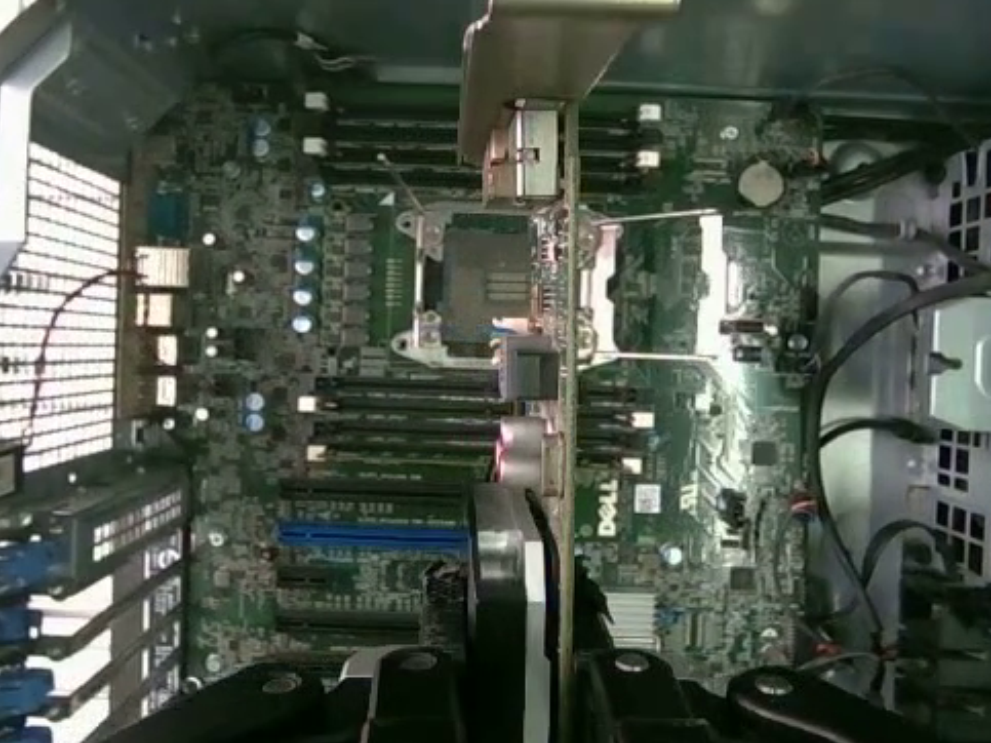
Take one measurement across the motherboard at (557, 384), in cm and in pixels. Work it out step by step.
Actual span ≈ 28.7 cm
Edges: (165, 378), (799, 388)
Span in pixels = √((799 - 165)² + (388 - 378)²) = 634 px
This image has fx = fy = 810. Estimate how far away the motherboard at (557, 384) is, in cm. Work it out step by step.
Depth = focal length × actual span / span in pixels = 810 × 28.7 / 634 = 36.7 cm
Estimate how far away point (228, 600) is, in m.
0.374
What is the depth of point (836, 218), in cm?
37.5
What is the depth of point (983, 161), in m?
0.350
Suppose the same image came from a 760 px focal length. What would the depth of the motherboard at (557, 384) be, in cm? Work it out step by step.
Depth = focal length × actual span / span in pixels = 760 × 28.7 / 634 = 34.4 cm
